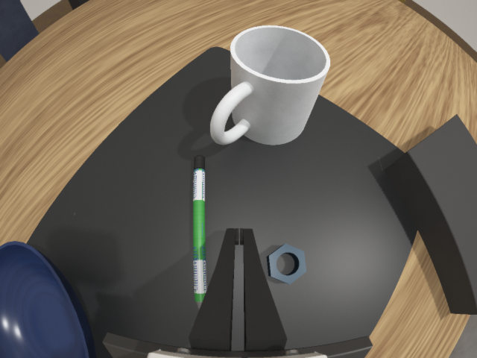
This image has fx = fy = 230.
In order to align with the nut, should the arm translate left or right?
Right

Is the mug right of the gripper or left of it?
Right

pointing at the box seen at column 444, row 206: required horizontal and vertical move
0.174 meters to the right, then 0.019 meters up

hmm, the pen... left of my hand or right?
Left

